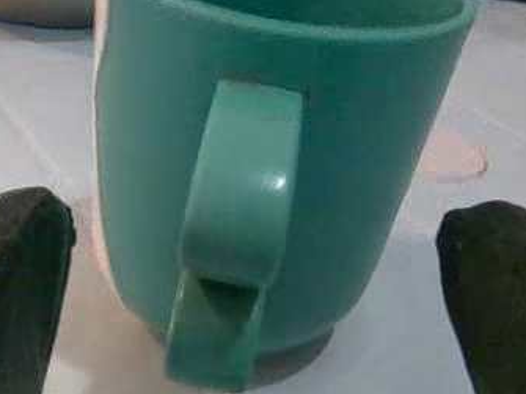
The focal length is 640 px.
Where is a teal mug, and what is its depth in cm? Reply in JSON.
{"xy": [273, 63], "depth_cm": 10.5}
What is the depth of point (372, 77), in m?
0.109
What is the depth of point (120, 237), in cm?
14.4
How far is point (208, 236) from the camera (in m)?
0.089
